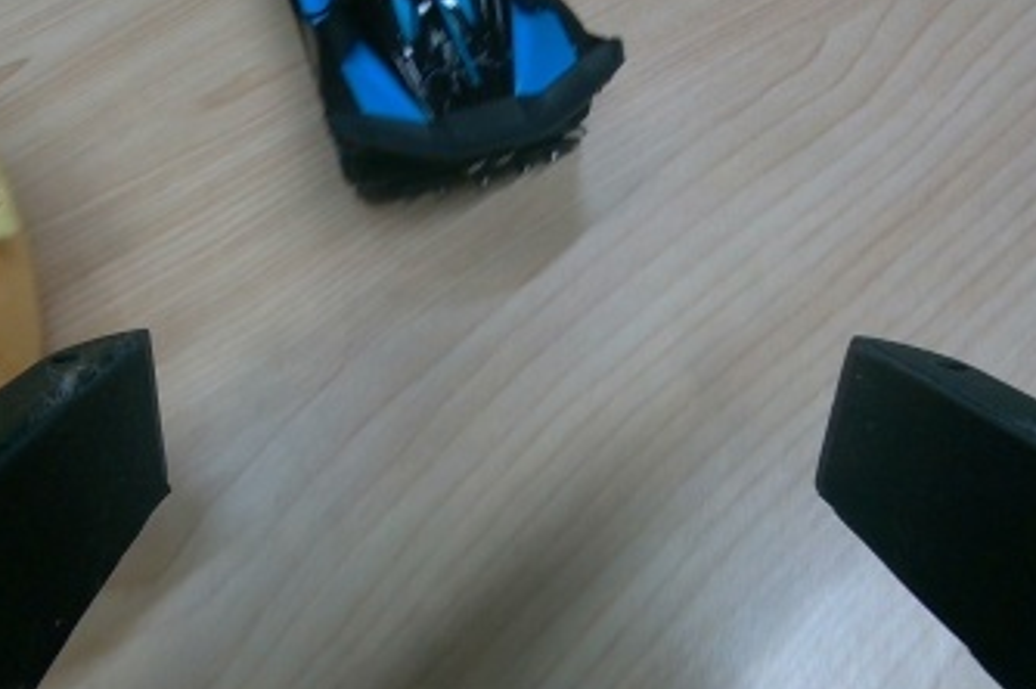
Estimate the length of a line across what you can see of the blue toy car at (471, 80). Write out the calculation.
Physical size ≈ 6.7 cm
Edge pixels: (317, 80), (609, 80)
Size in pixels = 609 - 317 = 292 px
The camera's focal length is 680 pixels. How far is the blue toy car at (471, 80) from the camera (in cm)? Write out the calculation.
Distance = focal length * physical size / size in pixels = 680 * 6.7 / 292 = 15.6 cm
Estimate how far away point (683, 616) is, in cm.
13.2
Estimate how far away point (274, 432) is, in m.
0.153
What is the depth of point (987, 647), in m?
0.068
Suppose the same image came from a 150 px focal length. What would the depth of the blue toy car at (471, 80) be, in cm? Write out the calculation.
Distance = focal length * physical size / size in pixels = 150 * 6.7 / 292 = 3.4 cm
